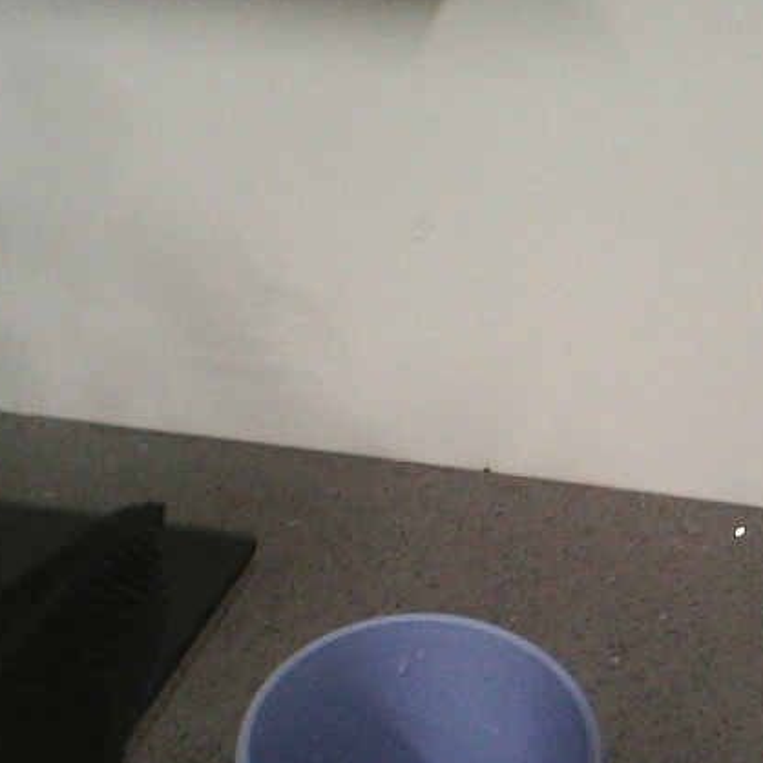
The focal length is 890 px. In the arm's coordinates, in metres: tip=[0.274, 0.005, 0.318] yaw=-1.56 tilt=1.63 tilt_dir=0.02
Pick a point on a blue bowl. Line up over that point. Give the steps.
Blue bowl: pixel (395, 696)
Where the gripper would land: below the image
Error right in the image ≈ -0.028 m
Error up in the image ≈ 0.107 m
Image right, in the arm's axes = (cos(yaw), sin(yaw)) = (cos(-1.56), sin(-1.56)) = (0.011, -1.000)
Image up, in the arm's axes = (-sin(yaw), cos(yaw)) = (1.000, 0.011)
Move = error right × image right + error up × image up = -0.028 × (0.011, -1.000) + 0.107 × (1.000, 0.011) = (0.107, 0.029) m
New position = tip + move = (0.274, 0.005) + (0.107, 0.029) = (0.381, 0.034) m
Length of the move = √(0.107² + 0.029²) = 0.111 m
Already lined up (within 0.02 m)? 0.111 ≥ 0.02, so no
